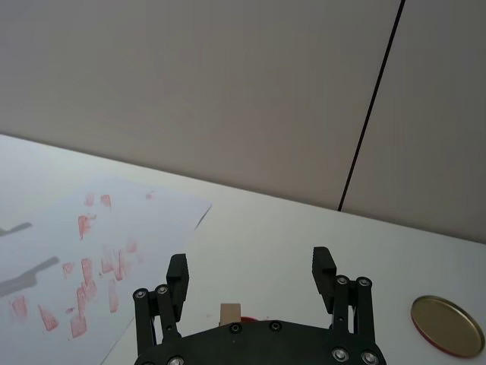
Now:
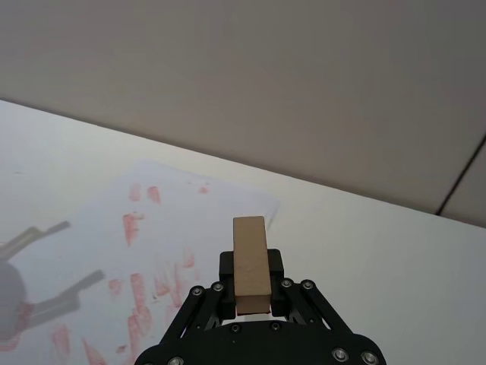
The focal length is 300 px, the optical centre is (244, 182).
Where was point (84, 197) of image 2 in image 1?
[45, 203]
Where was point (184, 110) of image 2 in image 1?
[136, 133]
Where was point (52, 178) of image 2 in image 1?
[17, 189]
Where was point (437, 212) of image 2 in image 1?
[338, 209]
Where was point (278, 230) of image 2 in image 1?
[207, 224]
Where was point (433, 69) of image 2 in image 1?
[317, 99]
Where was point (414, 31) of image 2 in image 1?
[301, 73]
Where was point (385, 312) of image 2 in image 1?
[283, 279]
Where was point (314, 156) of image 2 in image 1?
[242, 168]
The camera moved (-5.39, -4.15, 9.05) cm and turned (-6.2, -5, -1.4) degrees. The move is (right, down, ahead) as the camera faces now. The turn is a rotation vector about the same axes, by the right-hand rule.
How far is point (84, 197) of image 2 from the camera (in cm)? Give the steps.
Match in image 1: (45, 203)
Lens distortion: small
With the camera's turn undone = (45, 203) rotated by (6.2, 5, 1.4) degrees = (81, 166)
Disparity in y = 166 - 197 = -31 px
Pixels from centre = 166 - 182 = -16 px
Depth = (focal length · move down - pixels from centre · move ahead) / disparity = (300 · (-4.15) - (-16) · 9.05) / (-31) = (-1245 - (-144.8)) / (-31) = -1100.2 / (-31) = 35.5 cm
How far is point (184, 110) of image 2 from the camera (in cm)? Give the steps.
Match in image 1: (136, 133)
Lens distortion: small
With the camera's turn undone = (136, 133) rotated by (6.2, 5, 1.4) degrees = (164, 98)
Disparity in x = 164 - 184 = -20 px
Pixels from centre = 164 - 244 = -80 px
Depth = (focal length · move right - pixels from centre · move ahead) / disparity = (300 · (-5.39) - (-80) · 9.05) / (-20) = (-1617 - (-724)) / (-20) = -893 / (-20) = 44.6 cm
